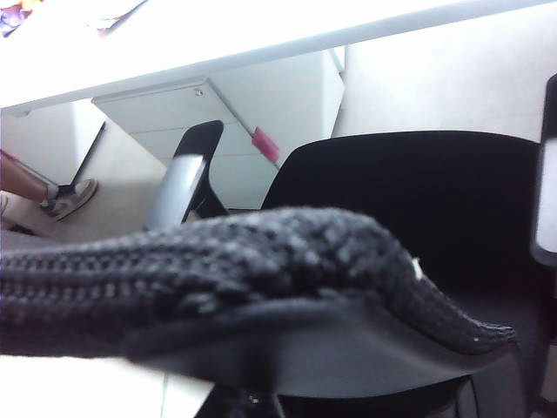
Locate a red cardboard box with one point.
Not in the image.
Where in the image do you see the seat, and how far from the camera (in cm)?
x=409, y=192, 66.3 cm
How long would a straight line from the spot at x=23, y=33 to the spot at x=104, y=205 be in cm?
98.1 cm.
